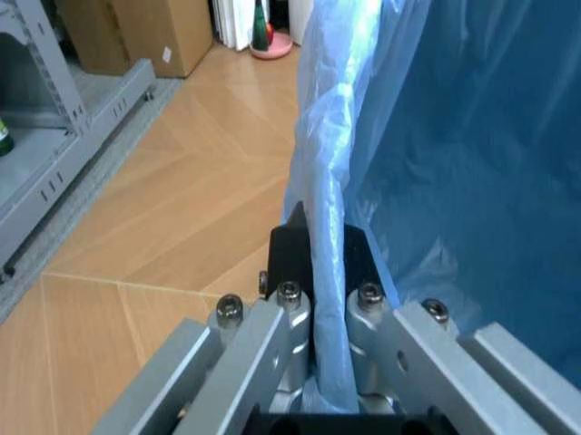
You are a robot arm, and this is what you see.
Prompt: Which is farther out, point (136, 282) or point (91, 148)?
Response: point (91, 148)

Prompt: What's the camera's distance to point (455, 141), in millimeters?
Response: ~210 millimetres

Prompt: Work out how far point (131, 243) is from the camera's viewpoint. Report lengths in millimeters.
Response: ~711 millimetres

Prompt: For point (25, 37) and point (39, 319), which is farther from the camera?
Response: point (25, 37)

